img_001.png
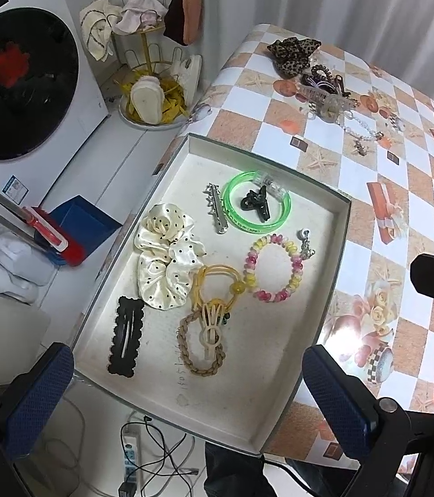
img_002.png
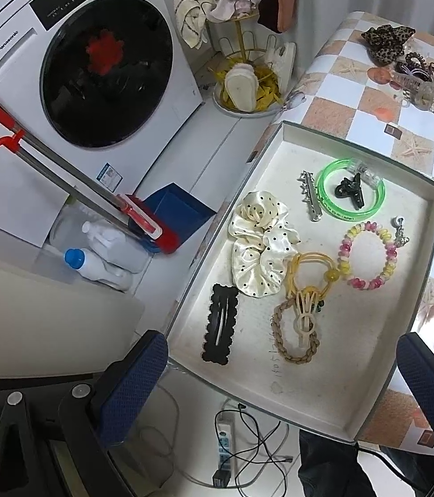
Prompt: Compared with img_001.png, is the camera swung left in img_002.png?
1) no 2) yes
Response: 2

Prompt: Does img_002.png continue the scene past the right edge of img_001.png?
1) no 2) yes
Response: 1

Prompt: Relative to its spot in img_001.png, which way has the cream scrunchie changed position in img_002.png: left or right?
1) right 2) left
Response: 1

